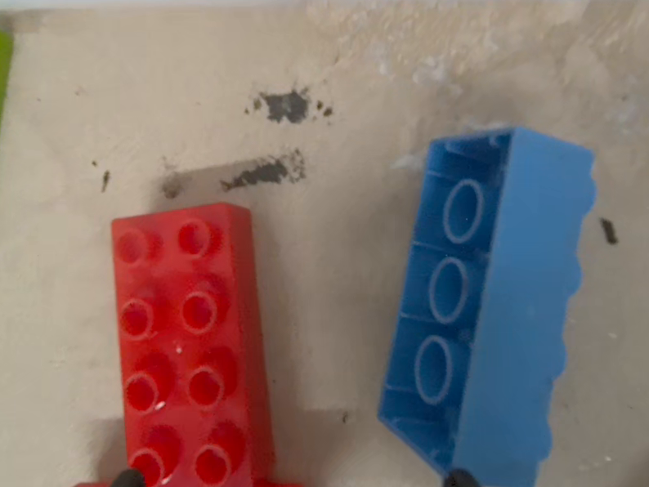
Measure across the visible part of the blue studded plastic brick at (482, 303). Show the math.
Real span ≈ 3.6 cm
Endpoints: (404, 289), (565, 318)
Apparent span = √((565 − 404)² + (318 − 289)²) = 164 px
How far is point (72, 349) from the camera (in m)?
0.160
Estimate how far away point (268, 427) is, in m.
0.142
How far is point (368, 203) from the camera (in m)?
0.145
